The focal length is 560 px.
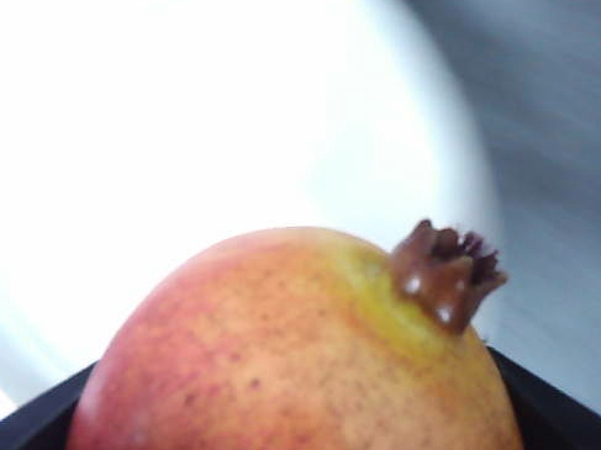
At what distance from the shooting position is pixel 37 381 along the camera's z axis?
0.213 metres

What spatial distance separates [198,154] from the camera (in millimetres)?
185

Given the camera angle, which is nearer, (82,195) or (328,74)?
(328,74)

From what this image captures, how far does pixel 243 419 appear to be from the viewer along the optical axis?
0.072 metres

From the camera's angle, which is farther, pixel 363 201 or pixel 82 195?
pixel 82 195

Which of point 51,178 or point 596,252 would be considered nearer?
point 596,252

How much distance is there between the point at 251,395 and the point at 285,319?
0.037 ft

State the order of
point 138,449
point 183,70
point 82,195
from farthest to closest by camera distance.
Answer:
point 82,195 → point 183,70 → point 138,449

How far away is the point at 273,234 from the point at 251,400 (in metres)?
0.030

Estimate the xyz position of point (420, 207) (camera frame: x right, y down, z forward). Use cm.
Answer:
(3.6, -0.5, 17.0)

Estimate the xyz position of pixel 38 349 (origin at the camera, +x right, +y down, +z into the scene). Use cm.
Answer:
(-10.0, 4.8, 21.4)

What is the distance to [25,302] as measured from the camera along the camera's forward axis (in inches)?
8.37

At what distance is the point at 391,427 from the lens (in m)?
0.073

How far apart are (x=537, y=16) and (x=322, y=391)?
0.401 ft

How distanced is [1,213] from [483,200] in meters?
0.173

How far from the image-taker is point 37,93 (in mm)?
195

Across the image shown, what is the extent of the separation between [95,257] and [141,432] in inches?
5.63

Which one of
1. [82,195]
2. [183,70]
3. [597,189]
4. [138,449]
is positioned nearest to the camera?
[138,449]

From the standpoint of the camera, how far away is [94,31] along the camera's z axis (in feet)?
0.601

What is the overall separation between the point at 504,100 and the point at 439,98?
0.056ft

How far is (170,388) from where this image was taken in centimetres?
7.7

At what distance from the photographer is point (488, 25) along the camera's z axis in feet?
0.497

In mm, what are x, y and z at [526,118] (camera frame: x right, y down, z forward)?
(62, -29, 156)
